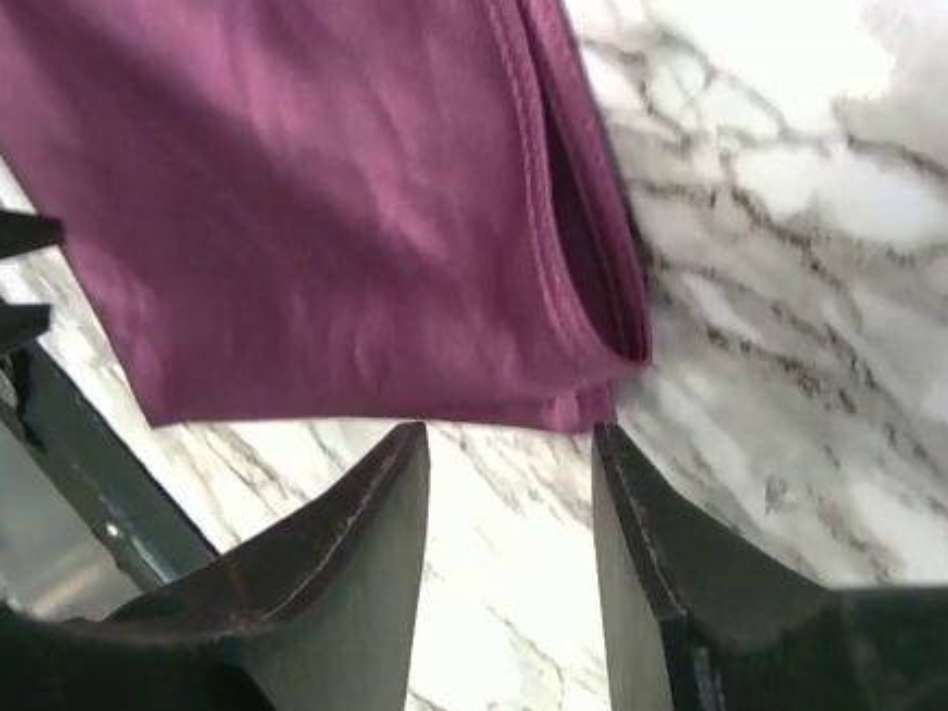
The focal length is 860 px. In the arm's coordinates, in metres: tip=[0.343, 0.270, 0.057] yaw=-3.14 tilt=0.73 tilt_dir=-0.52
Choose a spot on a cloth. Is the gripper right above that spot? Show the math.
Cloth: pixel (259, 44)
Where the gripper would land: (595, 375)
Offset right in the image ≈ -0.099 m
Offset up in the image ≈ 0.050 m
Image right, in the arm's axes = (cos(yaw), sin(yaw)) = (cos(-3.14), sin(-3.14)) = (-1.000, -0.002)
Image up, in the arm's axes = (-sin(yaw), cos(yaw)) = (0.002, -1.000)
Move = offset right * image right + offset up * image up = -0.099 * (-1.000, -0.002) + 0.050 * (0.002, -1.000) = (0.099, -0.050) m
Goal = tip + move = (0.343, 0.270) + (0.099, -0.050) = (0.442, 0.220) m
Length of the move = sqrt(0.099^2 + (-0.050)^2) = 0.111 m
Lined up (within 0.02 m)? 0.111 >= 0.02, so no
